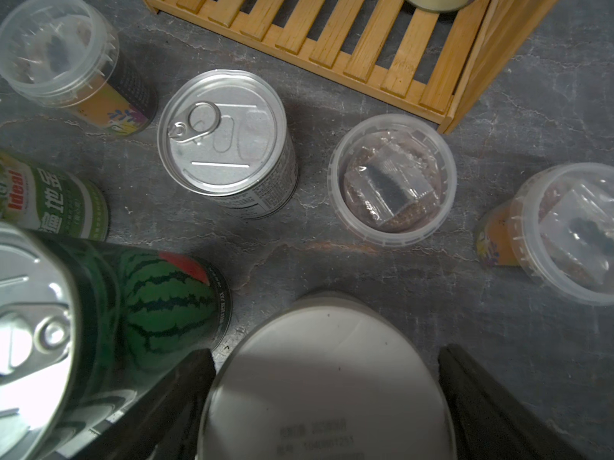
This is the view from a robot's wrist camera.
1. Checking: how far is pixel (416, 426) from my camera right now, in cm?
Its depth is about 7.1 cm.
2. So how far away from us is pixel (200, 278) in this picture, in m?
It's roughly 0.166 m from the lens.
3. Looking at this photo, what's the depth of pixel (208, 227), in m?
0.210 m from the camera.
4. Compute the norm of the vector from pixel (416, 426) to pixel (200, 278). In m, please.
Looks like 0.137 m.
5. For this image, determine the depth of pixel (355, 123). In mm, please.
213 mm or so.
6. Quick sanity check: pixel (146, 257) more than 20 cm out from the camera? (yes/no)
no
